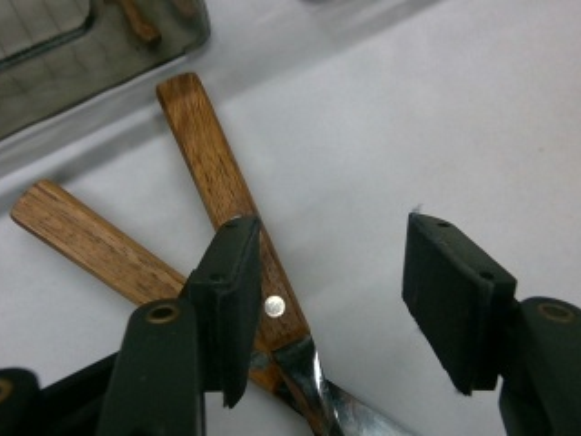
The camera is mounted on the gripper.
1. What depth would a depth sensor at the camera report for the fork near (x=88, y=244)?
About 12.1 centimetres.
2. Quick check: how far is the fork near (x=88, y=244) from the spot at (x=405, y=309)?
That's roughly 10.4 centimetres.
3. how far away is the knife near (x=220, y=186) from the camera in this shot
12.7 centimetres or so.
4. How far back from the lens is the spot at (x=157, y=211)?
Estimated at 13.7 centimetres.
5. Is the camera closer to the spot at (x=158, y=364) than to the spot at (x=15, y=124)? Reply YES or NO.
YES
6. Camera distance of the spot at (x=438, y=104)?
15.2 centimetres or so.
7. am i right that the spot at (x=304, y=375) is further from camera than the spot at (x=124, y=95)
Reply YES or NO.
NO
